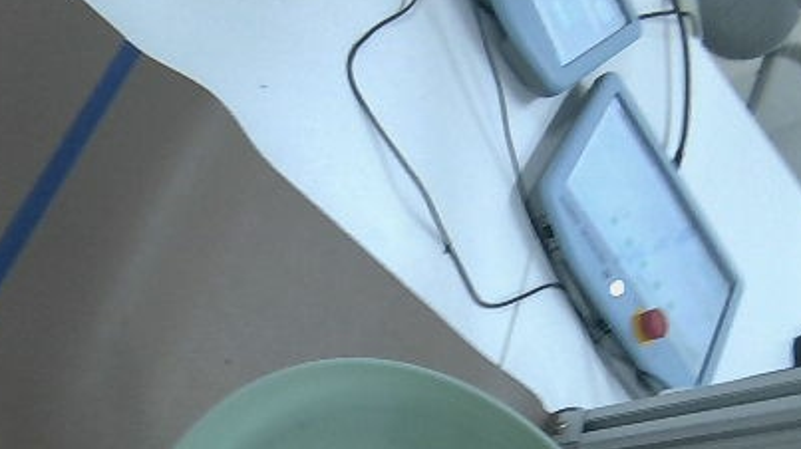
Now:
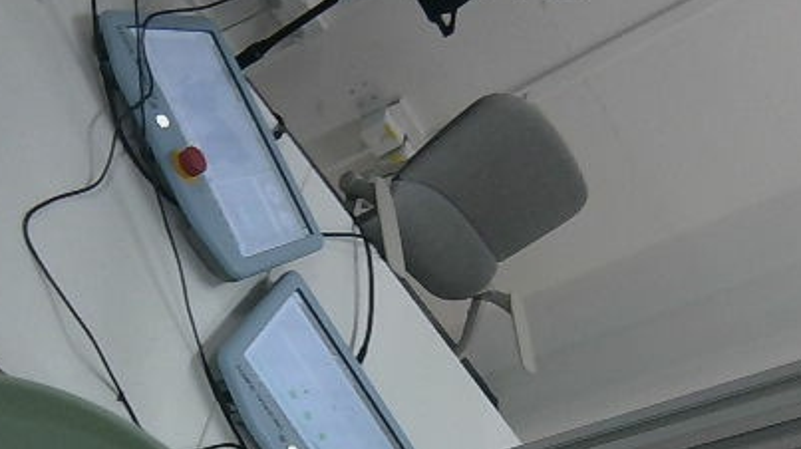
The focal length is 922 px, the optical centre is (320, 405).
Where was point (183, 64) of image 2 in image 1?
out of view
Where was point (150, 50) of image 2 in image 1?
out of view
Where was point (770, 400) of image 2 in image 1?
out of view
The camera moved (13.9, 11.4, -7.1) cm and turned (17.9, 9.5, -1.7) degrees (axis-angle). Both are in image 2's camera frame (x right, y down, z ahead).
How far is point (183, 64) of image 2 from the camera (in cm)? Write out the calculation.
Match in image 1: out of view, so can't triangulate
Estimated depth ~ 93.7 cm
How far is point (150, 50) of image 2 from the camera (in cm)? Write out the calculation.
Match in image 1: out of view, so can't triangulate
Estimated depth ~ 90.6 cm
